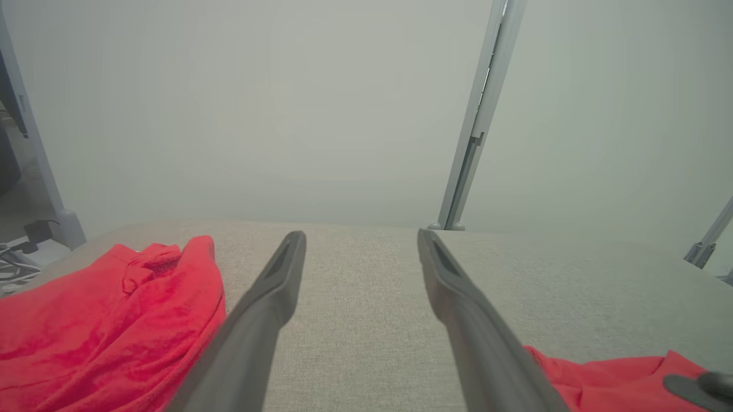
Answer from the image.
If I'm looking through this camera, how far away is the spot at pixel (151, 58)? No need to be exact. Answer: The camera is 54 centimeters from the spot at pixel (151, 58).
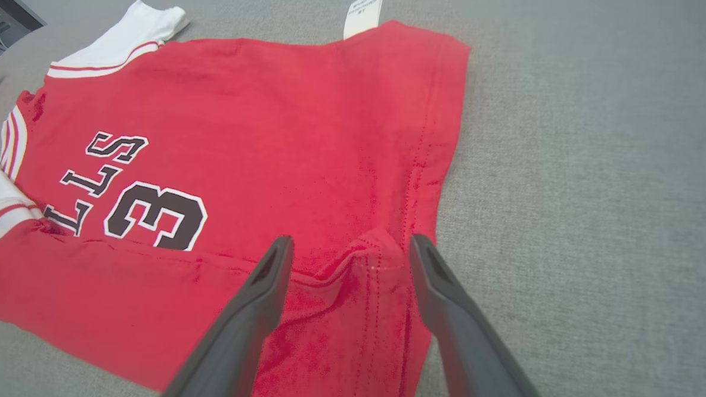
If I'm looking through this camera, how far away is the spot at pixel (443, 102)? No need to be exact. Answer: The camera is 15 centimeters from the spot at pixel (443, 102).
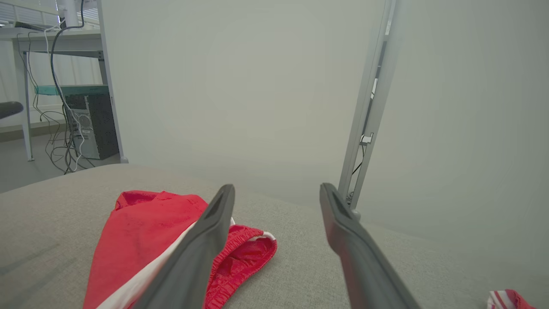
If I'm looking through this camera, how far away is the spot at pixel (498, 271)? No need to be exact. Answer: The camera is 32 centimeters from the spot at pixel (498, 271).
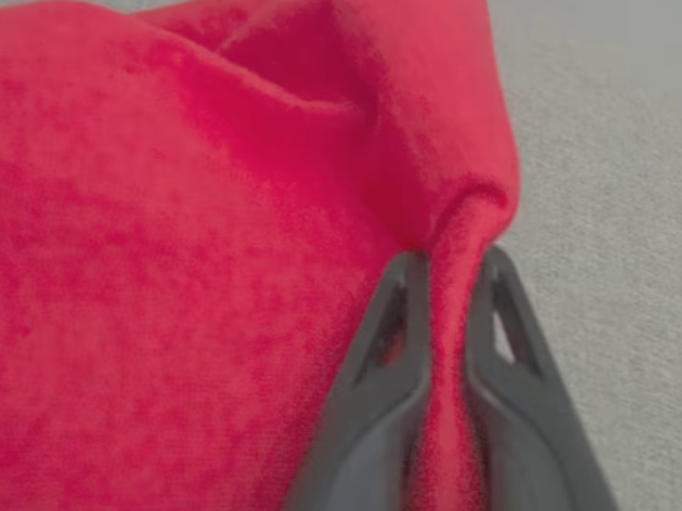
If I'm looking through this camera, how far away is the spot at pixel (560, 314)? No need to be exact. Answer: The camera is 22 centimeters from the spot at pixel (560, 314).
